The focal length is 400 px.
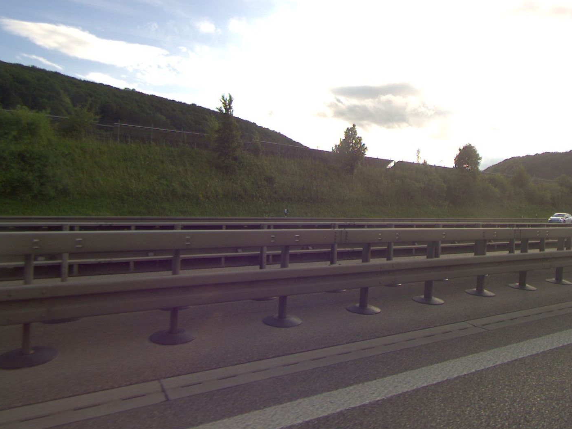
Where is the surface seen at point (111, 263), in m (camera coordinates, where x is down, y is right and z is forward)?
(0.63, -2.33, 5.60)

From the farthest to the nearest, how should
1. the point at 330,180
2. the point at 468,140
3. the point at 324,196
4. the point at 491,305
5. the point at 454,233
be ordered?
the point at 468,140
the point at 330,180
the point at 324,196
the point at 454,233
the point at 491,305

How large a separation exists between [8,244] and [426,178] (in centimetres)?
4876

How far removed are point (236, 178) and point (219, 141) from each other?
130 inches

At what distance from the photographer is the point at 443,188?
162ft

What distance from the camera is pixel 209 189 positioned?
3107 cm

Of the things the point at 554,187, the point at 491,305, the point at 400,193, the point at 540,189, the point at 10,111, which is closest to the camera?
the point at 491,305

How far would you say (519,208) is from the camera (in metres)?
60.0

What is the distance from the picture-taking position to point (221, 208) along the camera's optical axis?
30.0m

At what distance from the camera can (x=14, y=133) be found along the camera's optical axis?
25480mm

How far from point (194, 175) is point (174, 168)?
60.1 inches

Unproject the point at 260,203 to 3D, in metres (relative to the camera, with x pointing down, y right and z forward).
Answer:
(-0.86, -1.96, 32.36)

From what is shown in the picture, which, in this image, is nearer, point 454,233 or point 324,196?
point 454,233

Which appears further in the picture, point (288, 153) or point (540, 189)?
point (540, 189)

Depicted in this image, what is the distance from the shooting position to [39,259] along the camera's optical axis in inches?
201

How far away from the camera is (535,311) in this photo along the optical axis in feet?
18.8

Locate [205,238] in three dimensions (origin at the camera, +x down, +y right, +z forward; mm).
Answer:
(251, -863, 4441)

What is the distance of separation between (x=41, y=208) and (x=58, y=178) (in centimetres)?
204

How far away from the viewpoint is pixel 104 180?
1088 inches

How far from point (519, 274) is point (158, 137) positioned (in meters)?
31.7

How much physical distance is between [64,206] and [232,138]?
14487mm

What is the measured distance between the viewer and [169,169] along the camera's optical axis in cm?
3121

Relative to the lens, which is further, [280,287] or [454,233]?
[454,233]
